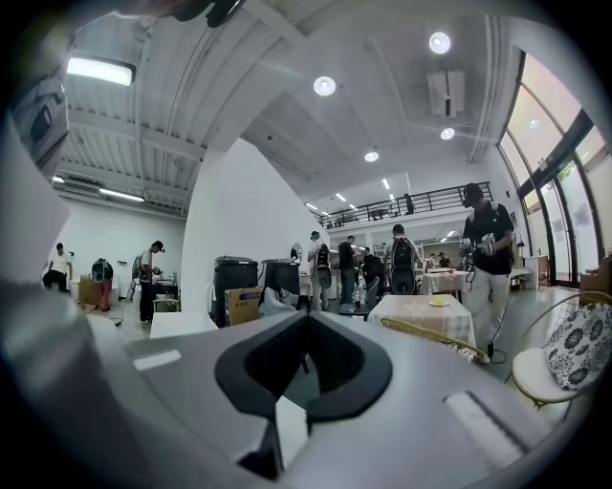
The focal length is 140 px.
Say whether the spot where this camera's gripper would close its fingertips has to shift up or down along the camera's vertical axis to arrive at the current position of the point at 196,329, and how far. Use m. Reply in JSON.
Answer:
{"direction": "down", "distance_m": 0.575}

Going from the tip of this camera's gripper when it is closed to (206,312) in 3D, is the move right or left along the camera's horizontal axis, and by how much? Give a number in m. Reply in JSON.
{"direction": "left", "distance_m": 1.062}

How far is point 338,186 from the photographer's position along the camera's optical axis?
6.972 metres

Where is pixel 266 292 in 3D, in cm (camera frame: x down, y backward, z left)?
(48.5, -128.2, 40.7)

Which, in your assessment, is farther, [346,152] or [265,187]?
[346,152]

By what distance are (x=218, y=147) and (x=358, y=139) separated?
508.5cm

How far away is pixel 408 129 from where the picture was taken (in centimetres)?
359.2

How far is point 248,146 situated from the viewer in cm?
275.4

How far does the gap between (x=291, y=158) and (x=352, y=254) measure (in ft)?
16.694

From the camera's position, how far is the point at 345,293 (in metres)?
3.210

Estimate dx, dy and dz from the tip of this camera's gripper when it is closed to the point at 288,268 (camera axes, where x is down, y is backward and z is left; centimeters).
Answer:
(40.9, -225.7, 34.8)

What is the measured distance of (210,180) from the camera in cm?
141.2

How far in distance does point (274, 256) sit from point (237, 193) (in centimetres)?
141.0

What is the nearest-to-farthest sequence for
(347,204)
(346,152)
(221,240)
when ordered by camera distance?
(221,240), (346,152), (347,204)

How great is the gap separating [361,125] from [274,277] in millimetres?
5381

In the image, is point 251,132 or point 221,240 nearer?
point 221,240

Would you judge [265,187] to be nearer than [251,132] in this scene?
Yes

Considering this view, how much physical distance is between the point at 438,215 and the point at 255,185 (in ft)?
18.728

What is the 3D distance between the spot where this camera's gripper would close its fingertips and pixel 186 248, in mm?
1642

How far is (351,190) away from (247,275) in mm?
6931

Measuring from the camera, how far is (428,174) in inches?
185.09

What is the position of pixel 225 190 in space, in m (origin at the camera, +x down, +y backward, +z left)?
(-0.846, -2.135, 1.407)

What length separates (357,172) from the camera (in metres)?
6.230

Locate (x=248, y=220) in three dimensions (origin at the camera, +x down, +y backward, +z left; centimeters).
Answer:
(-37.9, -246.3, 110.5)

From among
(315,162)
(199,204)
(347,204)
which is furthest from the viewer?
(347,204)

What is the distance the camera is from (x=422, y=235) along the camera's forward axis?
490.8 centimetres

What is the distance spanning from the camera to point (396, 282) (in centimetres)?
183.4
